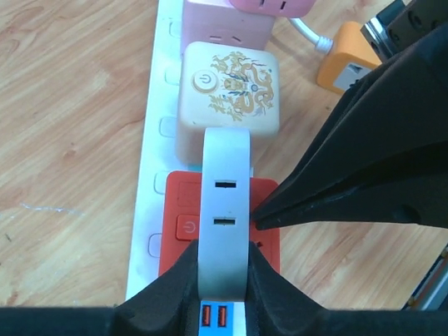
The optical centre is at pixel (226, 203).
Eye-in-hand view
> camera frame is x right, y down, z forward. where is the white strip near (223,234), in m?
(-0.001, 0.010, 0.117)
